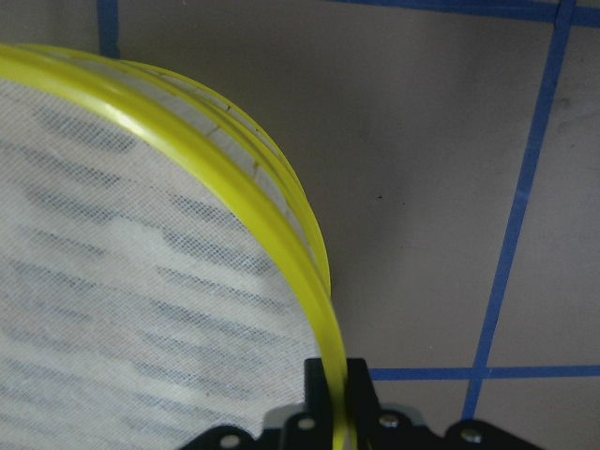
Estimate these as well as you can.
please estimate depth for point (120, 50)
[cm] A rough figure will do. Roughly 22 centimeters from the viewpoint.
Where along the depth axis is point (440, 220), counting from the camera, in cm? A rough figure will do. It's roughly 27 centimeters from the lens.
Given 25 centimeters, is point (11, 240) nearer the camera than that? Yes
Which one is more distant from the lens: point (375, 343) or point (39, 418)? Point (375, 343), it's more distant.
